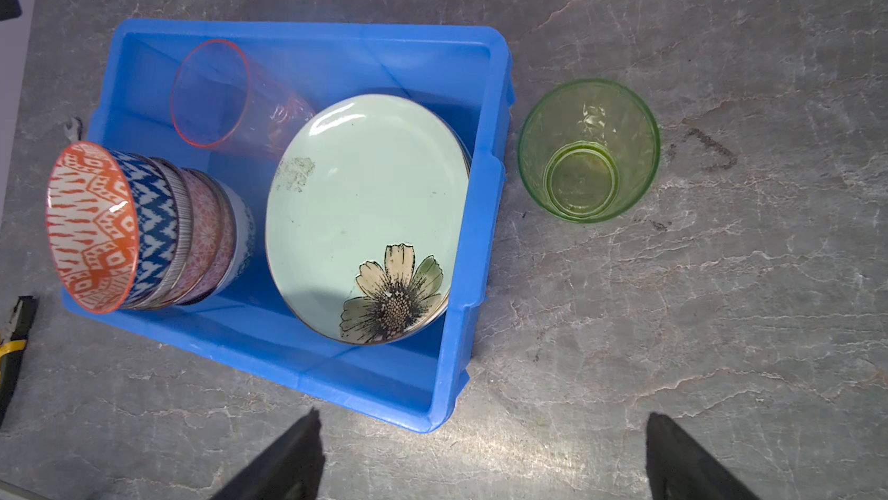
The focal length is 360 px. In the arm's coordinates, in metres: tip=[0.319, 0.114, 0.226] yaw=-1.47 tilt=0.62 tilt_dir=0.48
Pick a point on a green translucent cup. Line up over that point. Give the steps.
Green translucent cup: at (588, 151)
Going straight down, the gripper lands at: (543, 324)
Offset right in the picture ~ 0.041 m
Offset up in the picture ~ 0.138 m
Picture right, in the arm's axes = (cos(yaw), sin(yaw)) = (cos(-1.47), sin(-1.47)) = (0.101, -0.995)
Picture up, in the arm's axes = (-sin(yaw), cos(yaw)) = (0.995, 0.101)
Move = offset right * picture right + offset up * picture up = 0.041 * (0.101, -0.995) + 0.138 * (0.995, 0.101) = (0.141, -0.027) m
Target = tip + move = (0.319, 0.114) + (0.141, -0.027) = (0.460, 0.087) m
Length of the move = sqrt(0.141**2 + (-0.027)**2) = 0.144 m
Lined up before moving (within 0.02 m)? 0.144 >= 0.02, so no
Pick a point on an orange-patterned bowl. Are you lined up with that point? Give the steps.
Orange-patterned bowl: at (89, 206)
Going straight down, the gripper lands at: (543, 324)
Offset right in the picture ~ -0.360 m
Offset up in the picture ~ 0.092 m
Picture right, in the arm's axes = (cos(yaw), sin(yaw)) = (cos(-1.47), sin(-1.47)) = (0.101, -0.995)
Picture up, in the arm's axes = (-sin(yaw), cos(yaw)) = (0.995, 0.101)
Move = offset right * picture right + offset up * picture up = -0.360 * (0.101, -0.995) + 0.092 * (0.995, 0.101) = (0.055, 0.367) m
Target = tip + move = (0.319, 0.114) + (0.055, 0.367) = (0.374, 0.481) m
Length of the move = sqrt(0.055**2 + 0.367**2) = 0.371 m
Lined up (within 0.02 m)? 0.371 >= 0.02, so no
